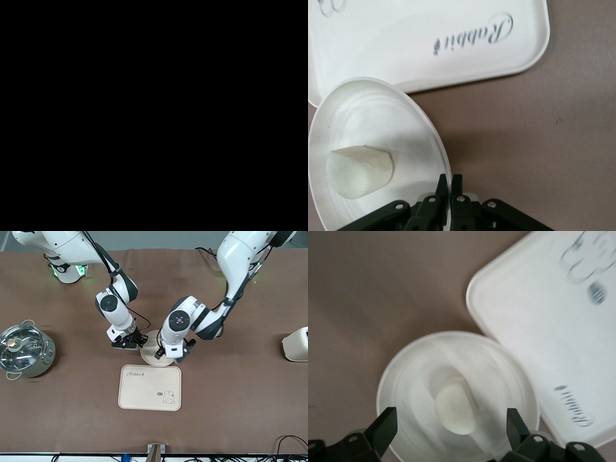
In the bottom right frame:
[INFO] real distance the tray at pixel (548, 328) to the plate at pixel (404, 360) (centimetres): 18.0
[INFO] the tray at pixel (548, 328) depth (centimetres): 22.8
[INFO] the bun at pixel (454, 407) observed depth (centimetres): 22.9
